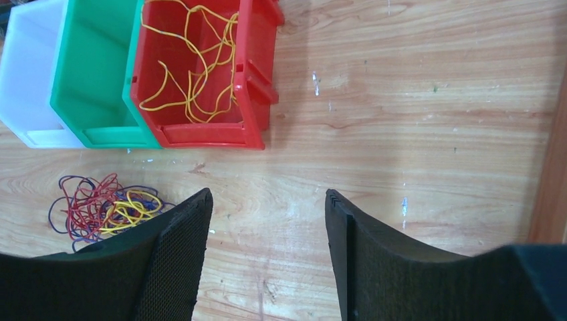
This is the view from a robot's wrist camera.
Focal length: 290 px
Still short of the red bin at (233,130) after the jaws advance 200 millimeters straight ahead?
No

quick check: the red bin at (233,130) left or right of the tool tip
left

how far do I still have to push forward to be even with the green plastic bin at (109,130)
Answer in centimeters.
15.1

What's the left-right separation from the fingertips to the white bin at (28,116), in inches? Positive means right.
-13.3

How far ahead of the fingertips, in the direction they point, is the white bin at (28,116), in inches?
8.3

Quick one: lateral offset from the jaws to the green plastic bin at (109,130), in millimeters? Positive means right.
-189

